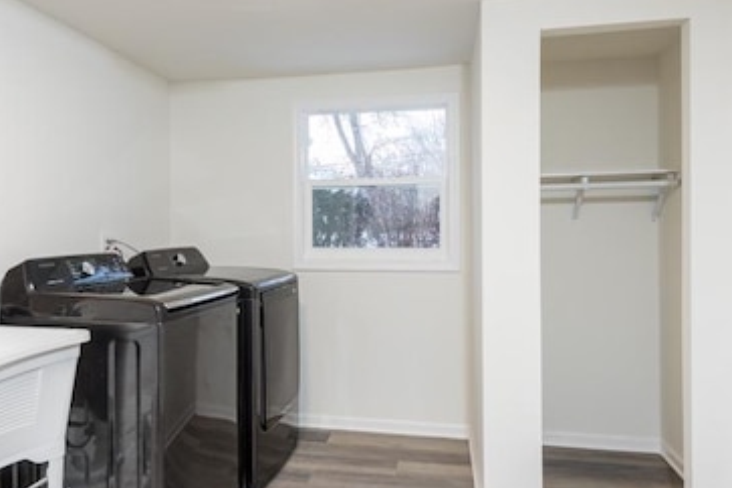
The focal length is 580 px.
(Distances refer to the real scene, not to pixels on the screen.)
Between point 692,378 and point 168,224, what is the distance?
9.54 feet

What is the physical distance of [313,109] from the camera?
11.9 feet

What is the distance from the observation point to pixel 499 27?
96.8 inches

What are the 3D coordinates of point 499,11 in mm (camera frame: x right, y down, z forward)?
(541, -969, 2456)

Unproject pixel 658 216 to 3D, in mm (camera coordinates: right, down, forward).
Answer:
(1568, -152, 3319)

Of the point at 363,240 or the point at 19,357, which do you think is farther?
the point at 363,240

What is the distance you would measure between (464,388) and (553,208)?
1.17 meters

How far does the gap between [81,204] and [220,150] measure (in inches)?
44.7

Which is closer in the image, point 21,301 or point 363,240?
point 21,301

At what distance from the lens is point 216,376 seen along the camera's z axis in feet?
7.83

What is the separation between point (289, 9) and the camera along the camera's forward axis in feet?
8.11

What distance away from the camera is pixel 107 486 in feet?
6.52

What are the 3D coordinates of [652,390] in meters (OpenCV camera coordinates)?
(1.56, 0.80, 3.39)

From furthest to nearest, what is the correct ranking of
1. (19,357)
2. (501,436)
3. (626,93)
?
1. (626,93)
2. (501,436)
3. (19,357)

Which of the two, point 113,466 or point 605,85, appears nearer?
point 113,466

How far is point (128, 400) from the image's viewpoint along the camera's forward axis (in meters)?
1.96

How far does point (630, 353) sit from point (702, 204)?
1260 mm

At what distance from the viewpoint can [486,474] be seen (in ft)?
8.33

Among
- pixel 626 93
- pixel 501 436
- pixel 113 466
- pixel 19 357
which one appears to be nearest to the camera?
pixel 19 357

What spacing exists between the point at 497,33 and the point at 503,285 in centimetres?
105

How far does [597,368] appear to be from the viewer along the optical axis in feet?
11.2

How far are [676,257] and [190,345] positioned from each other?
233 cm

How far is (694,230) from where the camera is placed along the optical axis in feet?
7.85
